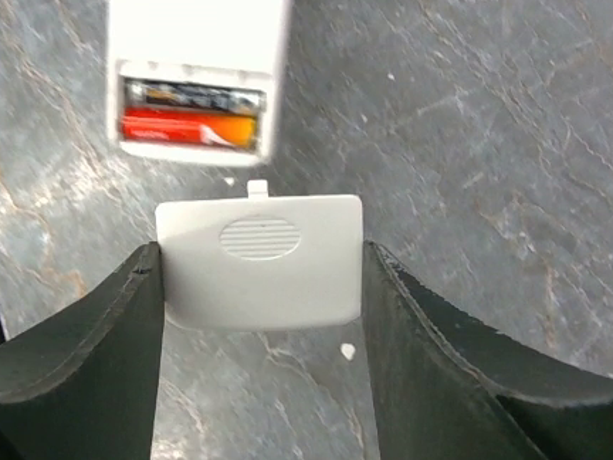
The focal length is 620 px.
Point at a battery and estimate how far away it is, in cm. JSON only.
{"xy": [146, 124], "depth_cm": 18.9}
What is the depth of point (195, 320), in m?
0.148
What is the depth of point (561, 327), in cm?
29.0
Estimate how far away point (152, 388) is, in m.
0.119
